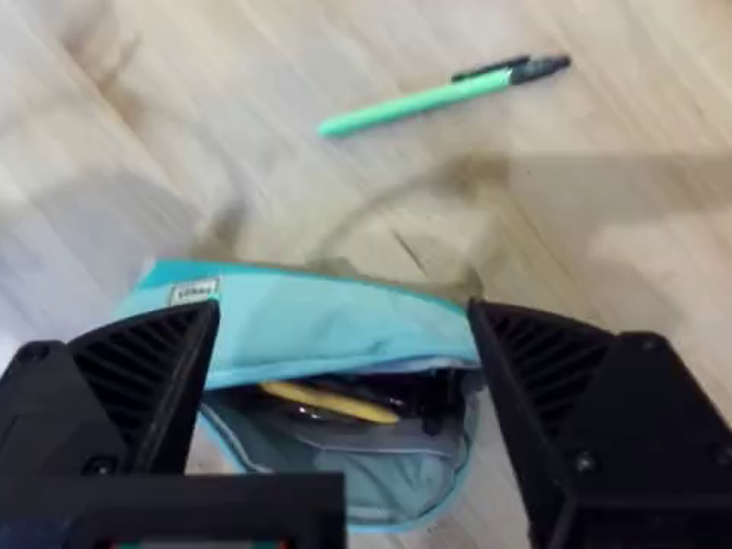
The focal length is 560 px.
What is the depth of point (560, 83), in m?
0.315
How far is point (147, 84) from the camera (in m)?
0.362
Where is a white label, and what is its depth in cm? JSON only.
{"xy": [202, 288], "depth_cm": 33.1}
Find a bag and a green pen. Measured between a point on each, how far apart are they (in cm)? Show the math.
Bag: pixel (310, 325), depth ≈ 29.4 cm
Green pen: pixel (523, 69), depth ≈ 31.0 cm
Gap across the image ≈ 18.4 cm
Depth gap = 31.0 − 29.4 = 1.6 cm
Distance = √(gap across the image² + depth gap²) = √(18.4² + 1.6²) = 18.5 cm
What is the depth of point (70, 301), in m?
0.396
